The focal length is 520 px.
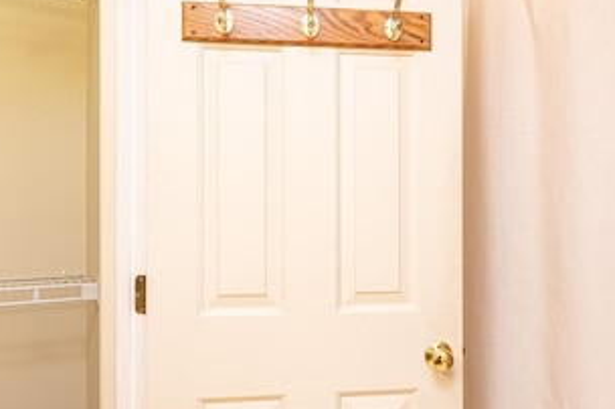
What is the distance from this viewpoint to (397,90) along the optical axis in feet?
4.08

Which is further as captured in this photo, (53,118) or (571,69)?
(53,118)

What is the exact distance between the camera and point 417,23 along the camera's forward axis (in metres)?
1.24

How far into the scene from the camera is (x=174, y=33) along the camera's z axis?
122 centimetres

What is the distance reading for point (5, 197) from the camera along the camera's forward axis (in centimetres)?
182

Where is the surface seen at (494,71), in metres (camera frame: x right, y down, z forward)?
(0.57, -0.40, 1.50)

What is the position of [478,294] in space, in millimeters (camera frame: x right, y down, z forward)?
(534, 278, 1545)

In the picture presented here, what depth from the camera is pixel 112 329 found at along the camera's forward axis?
126 cm

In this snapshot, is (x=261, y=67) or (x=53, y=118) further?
(x=53, y=118)

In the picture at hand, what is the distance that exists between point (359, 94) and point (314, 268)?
43 cm

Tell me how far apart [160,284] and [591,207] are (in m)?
1.08

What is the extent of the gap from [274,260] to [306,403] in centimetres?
35

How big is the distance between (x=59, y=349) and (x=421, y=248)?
136 centimetres

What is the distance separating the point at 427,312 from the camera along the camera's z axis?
1.24 m

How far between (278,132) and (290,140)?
0.03m

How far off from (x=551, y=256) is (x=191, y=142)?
0.98 metres

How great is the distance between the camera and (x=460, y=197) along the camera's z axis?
1.25 metres

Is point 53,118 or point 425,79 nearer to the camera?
point 425,79

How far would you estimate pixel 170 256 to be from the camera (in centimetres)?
122

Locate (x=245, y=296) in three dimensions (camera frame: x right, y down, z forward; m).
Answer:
(-0.14, 0.22, 1.22)

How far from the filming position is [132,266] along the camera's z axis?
49.4 inches
